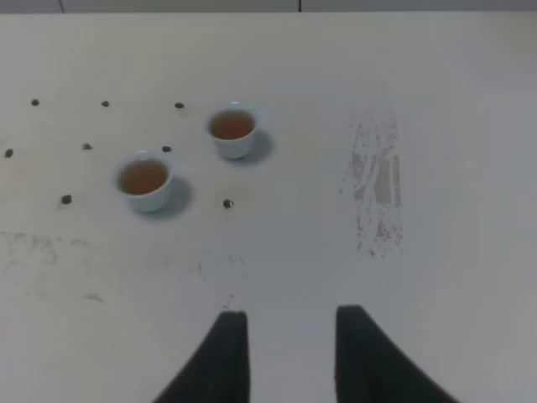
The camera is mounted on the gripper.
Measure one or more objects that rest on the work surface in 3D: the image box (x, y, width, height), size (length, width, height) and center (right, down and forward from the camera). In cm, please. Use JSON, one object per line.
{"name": "small white cup", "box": [114, 150, 59, 62], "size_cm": [4.9, 3.7, 3.1], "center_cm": [-10.8, -0.5, 47.0]}
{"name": "small white cup", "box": [206, 102, 52, 58], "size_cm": [4.8, 4.5, 4.4], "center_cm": [-3.4, -6.5, 50.7]}

